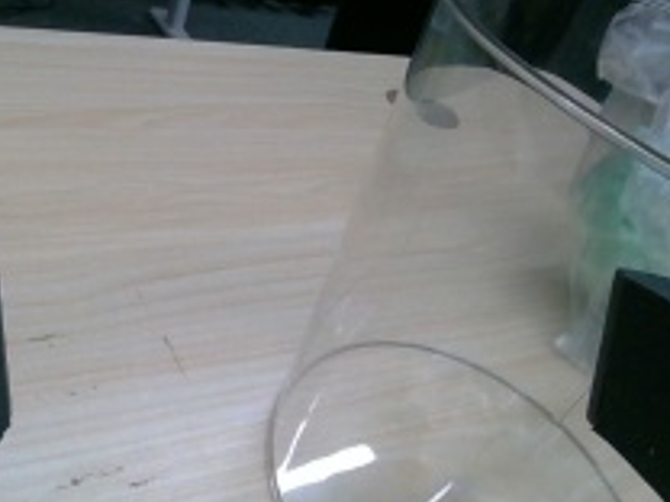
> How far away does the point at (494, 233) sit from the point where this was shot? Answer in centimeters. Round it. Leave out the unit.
14
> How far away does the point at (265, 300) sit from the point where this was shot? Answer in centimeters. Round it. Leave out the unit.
30
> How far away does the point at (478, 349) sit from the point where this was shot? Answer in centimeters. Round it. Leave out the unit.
15
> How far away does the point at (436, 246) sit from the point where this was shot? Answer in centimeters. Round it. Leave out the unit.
15
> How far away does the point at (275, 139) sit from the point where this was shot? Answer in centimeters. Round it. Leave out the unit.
42
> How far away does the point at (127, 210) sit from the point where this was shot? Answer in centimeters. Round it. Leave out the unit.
31
